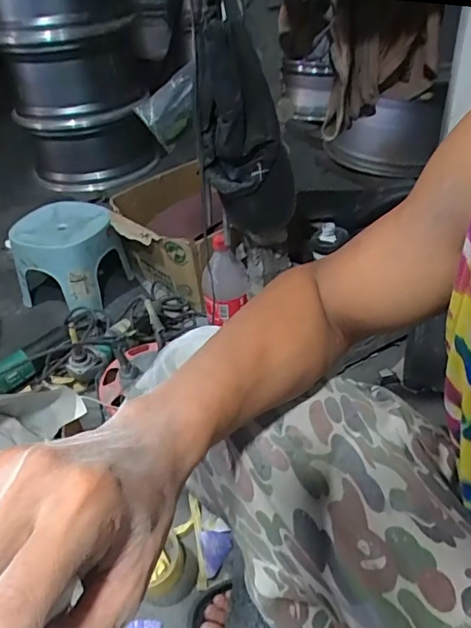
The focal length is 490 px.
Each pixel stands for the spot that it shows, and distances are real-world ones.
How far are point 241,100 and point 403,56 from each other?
355mm

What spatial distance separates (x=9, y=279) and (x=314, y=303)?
3.667ft

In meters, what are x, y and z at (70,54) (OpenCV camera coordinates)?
(-0.445, -0.701, 1.333)

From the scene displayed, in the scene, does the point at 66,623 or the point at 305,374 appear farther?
the point at 305,374

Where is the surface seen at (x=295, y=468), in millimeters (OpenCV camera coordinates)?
(44, 113, 362)

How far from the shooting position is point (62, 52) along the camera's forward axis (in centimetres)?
139.5

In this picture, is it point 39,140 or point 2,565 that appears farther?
point 39,140

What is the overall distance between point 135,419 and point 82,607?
0.320ft

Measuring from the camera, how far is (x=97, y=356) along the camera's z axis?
3.360ft

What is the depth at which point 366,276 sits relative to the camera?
1.175 feet

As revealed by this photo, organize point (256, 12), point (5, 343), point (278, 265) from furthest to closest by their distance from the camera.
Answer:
point (5, 343) → point (278, 265) → point (256, 12)

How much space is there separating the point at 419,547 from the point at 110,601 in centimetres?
20.8

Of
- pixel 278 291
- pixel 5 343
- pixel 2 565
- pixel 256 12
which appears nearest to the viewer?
pixel 2 565

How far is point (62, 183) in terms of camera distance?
182.4cm

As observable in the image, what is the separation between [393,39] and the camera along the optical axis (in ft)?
2.448

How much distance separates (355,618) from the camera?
307 mm

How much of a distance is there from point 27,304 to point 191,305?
42.3 cm

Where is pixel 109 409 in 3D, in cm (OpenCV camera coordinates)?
(-23.2, 17.6, 90.5)

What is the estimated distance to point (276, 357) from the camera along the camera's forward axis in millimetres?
353

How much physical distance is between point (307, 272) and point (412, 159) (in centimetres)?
103.5

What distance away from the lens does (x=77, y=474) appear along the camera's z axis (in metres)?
0.193

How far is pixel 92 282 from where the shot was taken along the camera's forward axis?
1.194 metres

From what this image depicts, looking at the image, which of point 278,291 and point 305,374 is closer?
point 305,374
